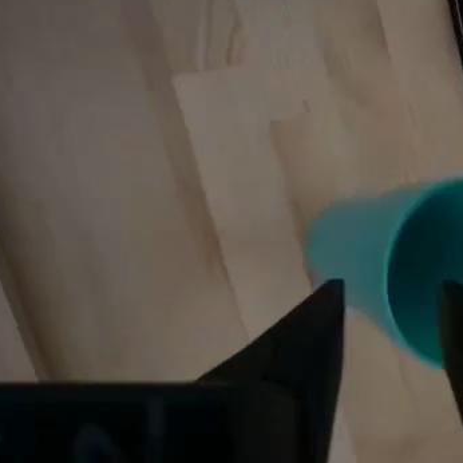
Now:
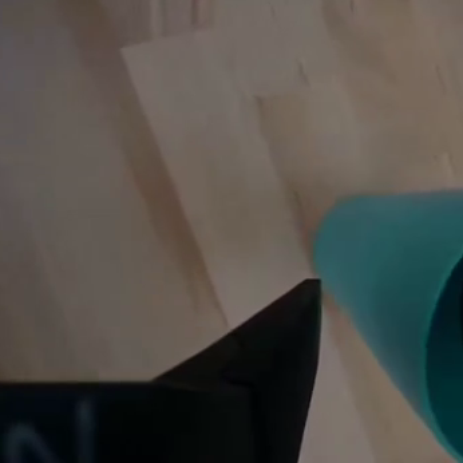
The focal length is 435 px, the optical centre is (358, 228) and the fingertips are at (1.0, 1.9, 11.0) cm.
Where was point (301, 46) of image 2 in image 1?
[307, 85]
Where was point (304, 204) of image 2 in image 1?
[302, 206]
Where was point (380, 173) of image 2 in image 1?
[361, 184]
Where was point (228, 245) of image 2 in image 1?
[242, 240]
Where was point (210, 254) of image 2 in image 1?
[227, 247]
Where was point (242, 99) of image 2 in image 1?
[262, 123]
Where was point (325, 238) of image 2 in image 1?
[317, 233]
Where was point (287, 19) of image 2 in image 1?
[297, 65]
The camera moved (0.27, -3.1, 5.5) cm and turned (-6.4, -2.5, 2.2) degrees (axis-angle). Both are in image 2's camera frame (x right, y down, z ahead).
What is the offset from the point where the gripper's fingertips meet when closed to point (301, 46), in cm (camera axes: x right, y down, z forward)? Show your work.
Match in image 1: (307, 85)
Lens distortion: small
With the camera's turn undone = (307, 85) rotated by (6.4, 2.5, -2.2) degrees = (318, 31)
Disparity in x = 318 - 301 = 17 px
Pixels from centre = 318 - 358 = -40 px
Depth = (focal length · move right - pixels from centre · move ahead) / disparity = (435 · 0.27 - (-40) · 5.5) / 17 = (117.45 - (-220)) / 17 = 337.45 / 17 = 19.8 cm
Right of the camera = (x - centre x) · depth / focal length = (301 - 358) · 19.8 / 435 = -2.6 cm
Down from the camera = (y - centre y) · depth / focal length = (46 - 228) · 19.8 / 435 = -8.3 cm
Offset = (right, down, depth) - fingertips = (-2.6, -8.3, 19.8) - (1.0, 1.9, 11.0) = (-3.6, -10.2, 8.8) cm
Would the fingertips close on that exact spot? no
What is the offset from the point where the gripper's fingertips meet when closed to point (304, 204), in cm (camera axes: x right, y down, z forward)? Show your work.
Match in image 1: (302, 206)
Lens distortion: small
With the camera's turn undone = (302, 206) rotated by (6.4, 2.5, -2.2) degrees = (319, 159)
Disparity in y = 159 - 204 = -45 px
Pixels from centre = 159 - 228 = -69 px
Depth = (focal length · move down - pixels from centre · move ahead) / disparity = (435 · (-3.1) - (-69) · 5.5) / (-45) = (-1348.5 - (-379.5)) / (-45) = -969 / (-45) = 21.5 cm
Right of the camera = (x - centre x) · depth / focal length = (304 - 358) · 21.5 / 435 = -2.7 cm
Down from the camera = (y - centre y) · depth / focal length = (204 - 228) · 21.5 / 435 = -1.2 cm
Offset = (right, down, depth) - fingertips = (-2.7, -1.2, 21.5) - (1.0, 1.9, 11.0) = (-3.7, -3.1, 10.5) cm
Would the fingertips close on that exact spot? no
